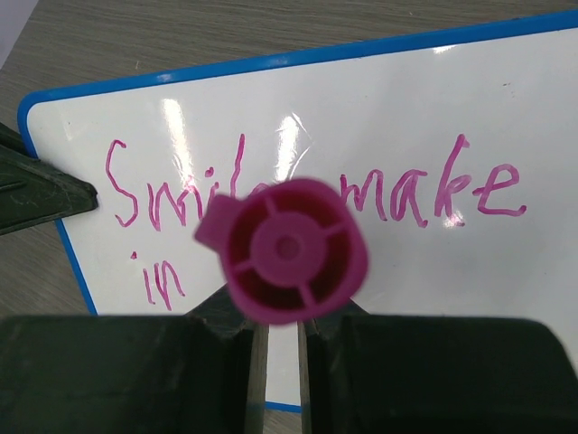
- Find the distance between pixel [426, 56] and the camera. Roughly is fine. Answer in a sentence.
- Looking through the camera, pixel [426, 56] is about 13 cm away.
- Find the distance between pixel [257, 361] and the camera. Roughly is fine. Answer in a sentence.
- Looking through the camera, pixel [257, 361] is about 8 cm away.
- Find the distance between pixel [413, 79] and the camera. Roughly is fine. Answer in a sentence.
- Looking through the camera, pixel [413, 79] is about 14 cm away.
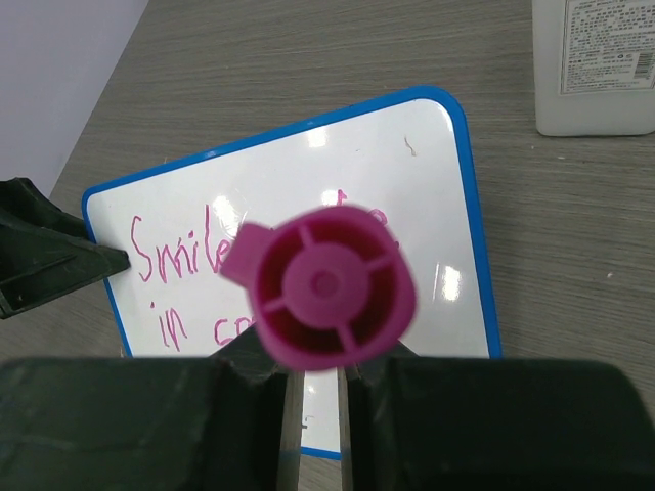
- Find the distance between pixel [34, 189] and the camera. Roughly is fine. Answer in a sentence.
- Looking through the camera, pixel [34, 189] is about 34 cm away.
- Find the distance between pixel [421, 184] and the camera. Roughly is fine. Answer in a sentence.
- Looking through the camera, pixel [421, 184] is about 20 cm away.
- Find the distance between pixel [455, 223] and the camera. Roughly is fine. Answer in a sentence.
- Looking through the camera, pixel [455, 223] is about 19 cm away.
